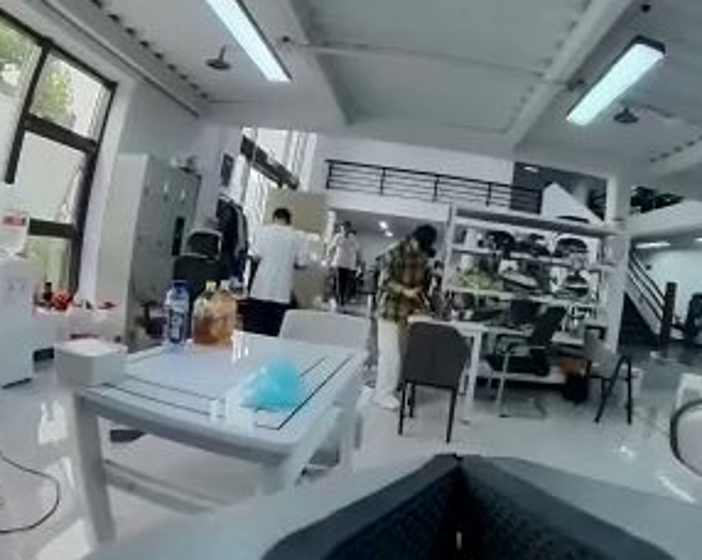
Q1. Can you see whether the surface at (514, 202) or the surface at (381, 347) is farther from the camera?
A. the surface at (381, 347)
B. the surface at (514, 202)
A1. B.

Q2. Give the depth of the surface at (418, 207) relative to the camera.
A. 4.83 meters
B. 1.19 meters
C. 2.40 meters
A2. A.

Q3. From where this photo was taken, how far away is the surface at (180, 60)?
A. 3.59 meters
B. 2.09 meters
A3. A.

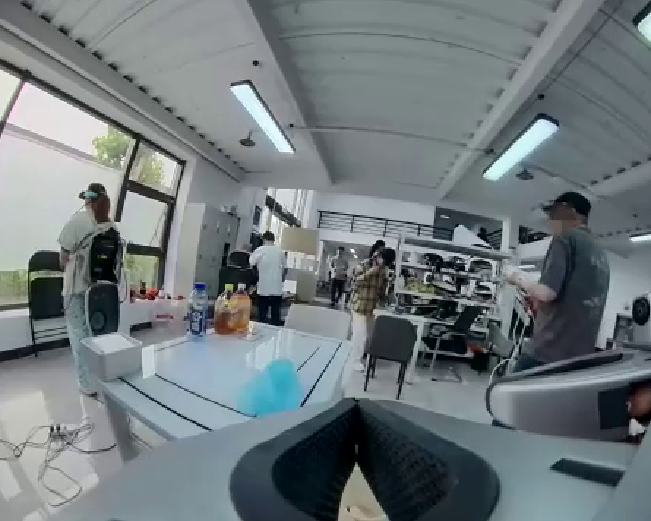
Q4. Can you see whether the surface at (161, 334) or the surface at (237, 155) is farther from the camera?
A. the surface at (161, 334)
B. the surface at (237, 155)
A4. B.

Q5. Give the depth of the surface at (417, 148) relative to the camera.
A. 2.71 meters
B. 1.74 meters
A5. A.

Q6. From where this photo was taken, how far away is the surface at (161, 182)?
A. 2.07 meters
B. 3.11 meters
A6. B.

